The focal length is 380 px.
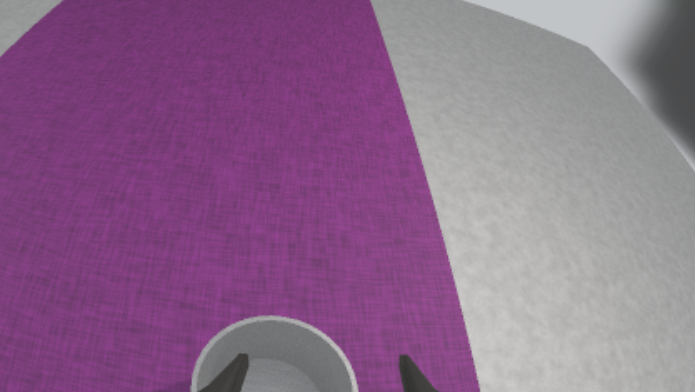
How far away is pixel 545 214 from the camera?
6.365 feet

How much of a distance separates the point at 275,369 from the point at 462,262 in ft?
4.716

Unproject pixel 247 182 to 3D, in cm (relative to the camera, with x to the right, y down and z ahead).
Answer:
(-10.4, -1.3, 39.2)

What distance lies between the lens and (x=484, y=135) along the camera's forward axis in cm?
228.2

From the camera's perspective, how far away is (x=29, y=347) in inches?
8.66

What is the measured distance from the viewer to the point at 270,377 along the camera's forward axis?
0.269 metres

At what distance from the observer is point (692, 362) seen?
1.438 m

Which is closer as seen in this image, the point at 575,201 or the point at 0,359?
the point at 0,359

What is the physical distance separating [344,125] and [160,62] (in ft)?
0.937

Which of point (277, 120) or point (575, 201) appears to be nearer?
point (277, 120)

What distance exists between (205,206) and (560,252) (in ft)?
6.244

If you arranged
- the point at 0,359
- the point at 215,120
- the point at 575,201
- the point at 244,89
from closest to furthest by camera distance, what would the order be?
the point at 0,359, the point at 215,120, the point at 244,89, the point at 575,201

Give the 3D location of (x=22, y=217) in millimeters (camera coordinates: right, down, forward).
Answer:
(-320, 29, 285)

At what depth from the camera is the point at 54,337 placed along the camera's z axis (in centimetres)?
23.4

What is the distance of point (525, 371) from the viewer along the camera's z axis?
130.3 cm

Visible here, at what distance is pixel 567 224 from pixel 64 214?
223.0 centimetres

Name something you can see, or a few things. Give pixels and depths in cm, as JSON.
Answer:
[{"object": "mug", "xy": [289, 376], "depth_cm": 27.4}]

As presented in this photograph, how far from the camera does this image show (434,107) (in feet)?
7.695
